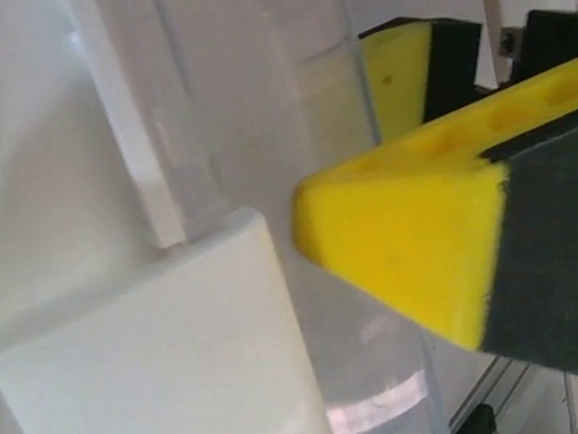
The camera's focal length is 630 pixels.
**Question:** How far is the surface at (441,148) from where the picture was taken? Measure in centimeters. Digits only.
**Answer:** 11.5

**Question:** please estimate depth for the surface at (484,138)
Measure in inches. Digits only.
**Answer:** 4.4

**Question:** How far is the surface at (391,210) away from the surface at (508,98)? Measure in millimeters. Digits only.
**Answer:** 33

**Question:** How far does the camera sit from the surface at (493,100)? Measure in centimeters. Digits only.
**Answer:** 11.9

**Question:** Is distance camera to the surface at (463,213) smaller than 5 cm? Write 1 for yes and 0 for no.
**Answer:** 0

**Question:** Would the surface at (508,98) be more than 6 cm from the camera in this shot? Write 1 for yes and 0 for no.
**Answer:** 1

